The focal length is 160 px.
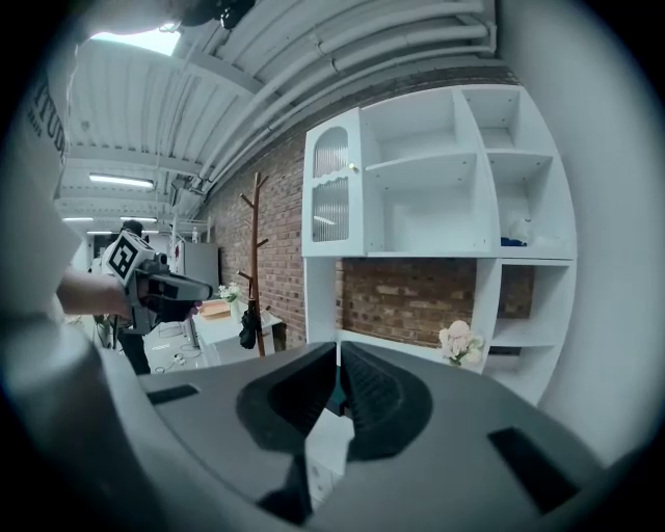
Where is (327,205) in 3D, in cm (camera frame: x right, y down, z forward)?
(-3.6, -24.2, 61.2)

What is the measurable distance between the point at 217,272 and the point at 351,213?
243.3 centimetres

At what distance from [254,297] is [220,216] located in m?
2.242

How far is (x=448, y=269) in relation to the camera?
64.6cm

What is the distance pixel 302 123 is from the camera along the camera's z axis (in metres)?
1.135

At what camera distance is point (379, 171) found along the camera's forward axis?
52.6cm

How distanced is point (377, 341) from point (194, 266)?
2462 mm

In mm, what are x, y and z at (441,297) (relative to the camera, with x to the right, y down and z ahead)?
(500, 158, 666)

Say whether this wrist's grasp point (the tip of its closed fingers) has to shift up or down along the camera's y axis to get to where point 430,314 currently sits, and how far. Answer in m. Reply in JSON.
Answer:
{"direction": "down", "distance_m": 0.193}

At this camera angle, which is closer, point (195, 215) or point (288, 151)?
point (288, 151)

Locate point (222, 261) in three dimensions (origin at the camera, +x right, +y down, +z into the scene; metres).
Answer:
(-1.753, -0.054, 2.108)

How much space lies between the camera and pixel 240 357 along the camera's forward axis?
92.0 centimetres

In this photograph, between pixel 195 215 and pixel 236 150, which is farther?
pixel 195 215

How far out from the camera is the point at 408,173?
51.4cm

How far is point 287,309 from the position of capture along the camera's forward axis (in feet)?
4.154

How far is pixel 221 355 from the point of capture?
81.9 centimetres

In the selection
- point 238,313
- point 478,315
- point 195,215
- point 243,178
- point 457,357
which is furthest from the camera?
point 195,215

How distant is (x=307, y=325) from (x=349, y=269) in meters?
0.405

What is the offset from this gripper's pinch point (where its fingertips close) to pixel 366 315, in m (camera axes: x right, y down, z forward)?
(0.179, 0.242, 0.777)

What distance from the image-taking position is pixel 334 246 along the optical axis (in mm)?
594

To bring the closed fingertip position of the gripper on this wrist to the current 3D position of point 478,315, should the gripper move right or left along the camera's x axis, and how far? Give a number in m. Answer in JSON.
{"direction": "right", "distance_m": 0.549}

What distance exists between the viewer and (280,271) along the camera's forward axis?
1.299 m

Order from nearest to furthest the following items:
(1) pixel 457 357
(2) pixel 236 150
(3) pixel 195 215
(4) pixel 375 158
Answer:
(1) pixel 457 357
(4) pixel 375 158
(2) pixel 236 150
(3) pixel 195 215

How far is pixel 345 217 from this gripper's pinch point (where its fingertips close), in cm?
51.7

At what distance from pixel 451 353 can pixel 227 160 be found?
2.650 metres

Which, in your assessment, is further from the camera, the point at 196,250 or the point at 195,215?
the point at 195,215

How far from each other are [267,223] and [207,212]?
2.642 meters
